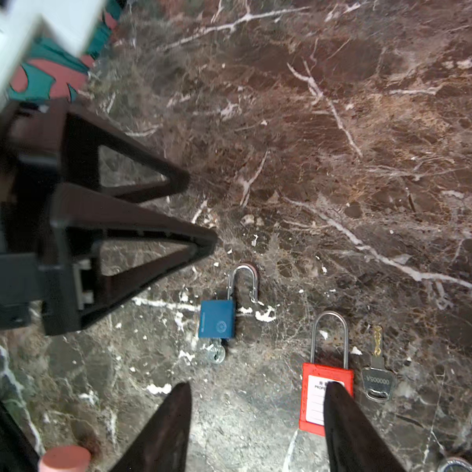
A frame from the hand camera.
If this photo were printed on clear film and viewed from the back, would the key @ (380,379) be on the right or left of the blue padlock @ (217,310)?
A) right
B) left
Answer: B
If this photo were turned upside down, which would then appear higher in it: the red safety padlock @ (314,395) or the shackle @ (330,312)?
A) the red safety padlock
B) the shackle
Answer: A
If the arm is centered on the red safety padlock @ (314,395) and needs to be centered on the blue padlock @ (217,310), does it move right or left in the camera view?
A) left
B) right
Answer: A
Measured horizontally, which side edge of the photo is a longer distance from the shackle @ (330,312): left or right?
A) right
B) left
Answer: B
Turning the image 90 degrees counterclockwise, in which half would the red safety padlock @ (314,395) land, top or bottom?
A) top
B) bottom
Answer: A
